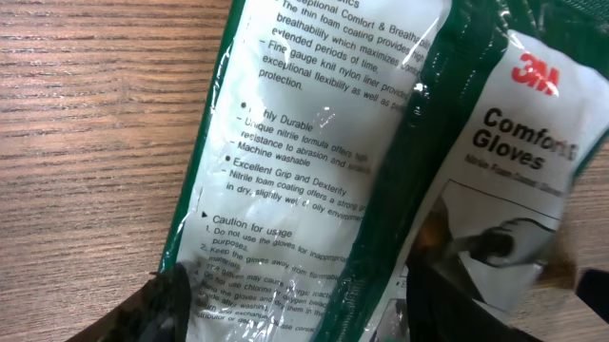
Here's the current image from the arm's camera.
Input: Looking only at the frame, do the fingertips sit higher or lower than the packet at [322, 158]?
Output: lower
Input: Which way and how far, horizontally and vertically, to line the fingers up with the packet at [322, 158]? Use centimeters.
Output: right by 0.6cm, up by 3.8cm
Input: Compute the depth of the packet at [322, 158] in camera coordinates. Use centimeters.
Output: 8.6cm
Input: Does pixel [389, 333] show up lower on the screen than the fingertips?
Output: yes
